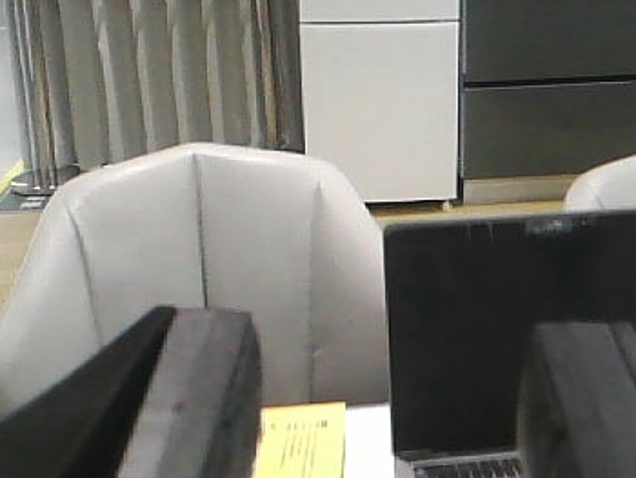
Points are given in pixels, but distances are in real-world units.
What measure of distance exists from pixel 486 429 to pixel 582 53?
2.812 meters

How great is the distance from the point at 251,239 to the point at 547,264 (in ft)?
1.479

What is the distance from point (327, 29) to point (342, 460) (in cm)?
264.7

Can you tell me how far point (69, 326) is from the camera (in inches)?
40.76

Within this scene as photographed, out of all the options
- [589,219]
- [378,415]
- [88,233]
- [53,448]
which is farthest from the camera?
[88,233]

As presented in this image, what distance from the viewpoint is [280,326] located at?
111.8 centimetres

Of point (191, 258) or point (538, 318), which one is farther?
point (191, 258)

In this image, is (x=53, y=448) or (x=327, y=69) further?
(x=327, y=69)

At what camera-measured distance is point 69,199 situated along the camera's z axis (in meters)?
1.076

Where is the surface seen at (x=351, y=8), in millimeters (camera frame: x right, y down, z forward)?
(118, -825, 3142)

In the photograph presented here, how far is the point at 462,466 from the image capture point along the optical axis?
2.489 feet

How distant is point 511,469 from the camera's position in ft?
2.453

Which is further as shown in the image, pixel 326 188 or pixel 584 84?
pixel 584 84

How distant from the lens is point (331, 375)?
111.9 centimetres

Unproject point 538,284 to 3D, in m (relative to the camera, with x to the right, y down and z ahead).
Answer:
(0.186, 0.039, 0.745)

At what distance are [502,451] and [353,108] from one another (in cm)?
257.2

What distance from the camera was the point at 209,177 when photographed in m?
1.106

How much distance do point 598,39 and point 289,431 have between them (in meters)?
2.934

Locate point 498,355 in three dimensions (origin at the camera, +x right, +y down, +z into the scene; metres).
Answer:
(0.154, 0.099, 0.759)

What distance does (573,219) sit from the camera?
735 millimetres

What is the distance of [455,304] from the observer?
747 millimetres

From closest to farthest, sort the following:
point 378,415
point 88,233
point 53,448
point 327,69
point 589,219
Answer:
point 53,448 → point 589,219 → point 378,415 → point 88,233 → point 327,69

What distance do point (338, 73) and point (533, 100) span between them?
773mm
